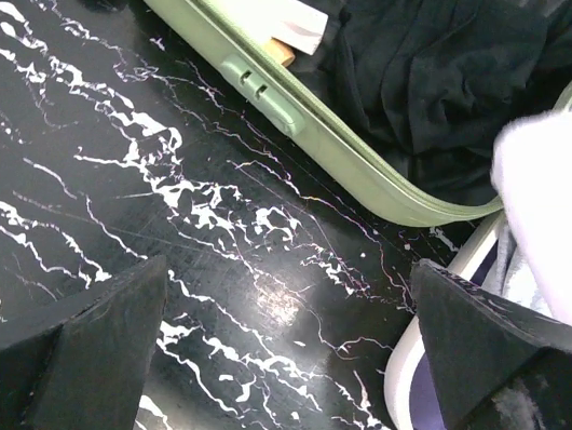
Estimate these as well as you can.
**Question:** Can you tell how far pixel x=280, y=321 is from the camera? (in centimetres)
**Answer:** 37.2 cm, roughly.

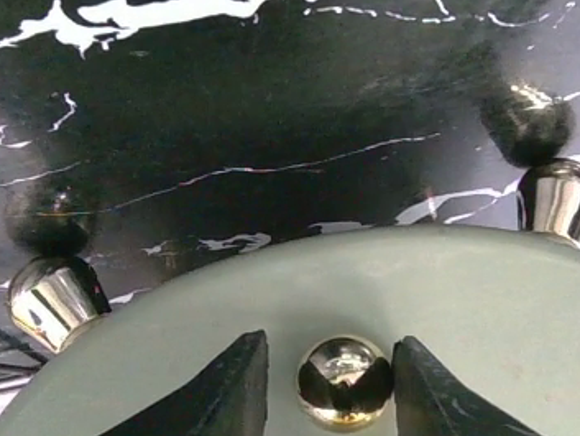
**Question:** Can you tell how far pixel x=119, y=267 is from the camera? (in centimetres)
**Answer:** 21.3 cm, roughly.

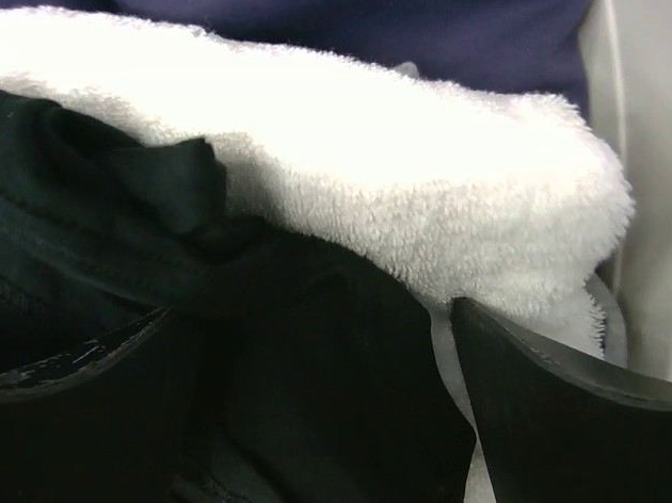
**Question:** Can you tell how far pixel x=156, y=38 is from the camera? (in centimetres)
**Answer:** 11.5 cm, roughly.

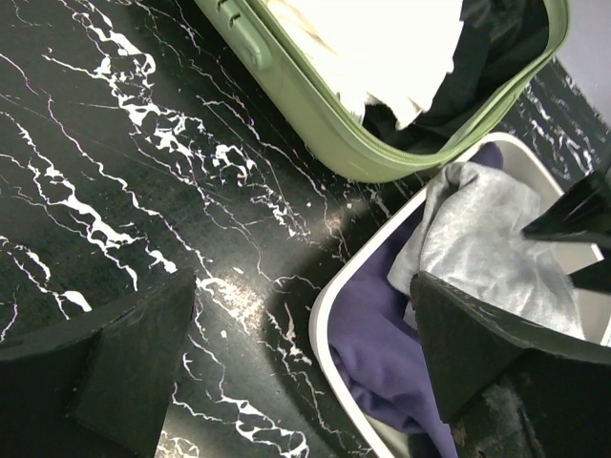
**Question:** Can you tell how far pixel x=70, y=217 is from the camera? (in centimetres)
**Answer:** 30.8 cm, roughly.

